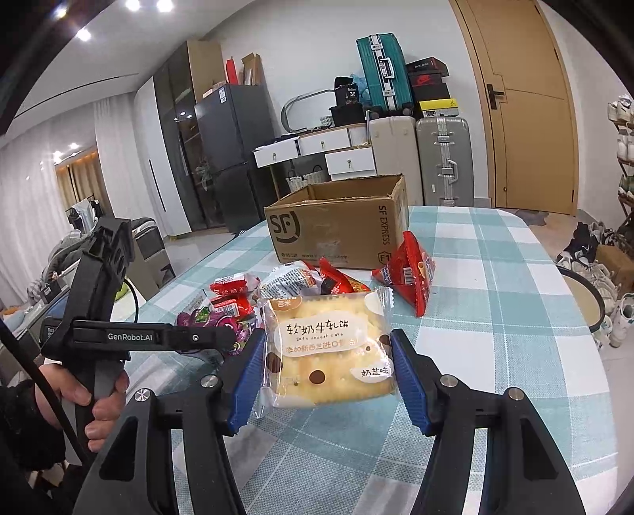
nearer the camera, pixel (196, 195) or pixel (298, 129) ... pixel (298, 129)
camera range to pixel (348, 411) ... 17.9 centimetres
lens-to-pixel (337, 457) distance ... 14.1 centimetres
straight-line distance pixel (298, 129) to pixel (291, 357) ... 239.9 centimetres
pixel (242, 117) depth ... 178.9 centimetres
